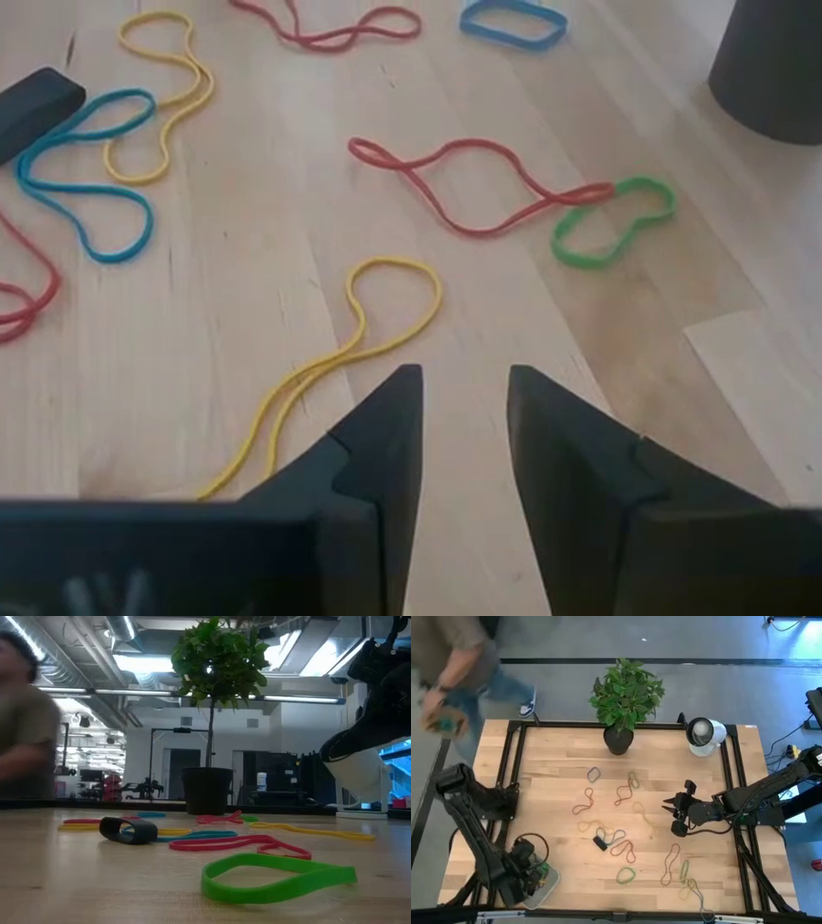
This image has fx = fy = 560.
Centering the tool tip on the small black block located at (19, 111) calls for a sideways translation of 19.1 centimeters left.
Measured along the approach axis, the fingertips are short of the small black block located at (19, 111) by 17.1 centimeters.
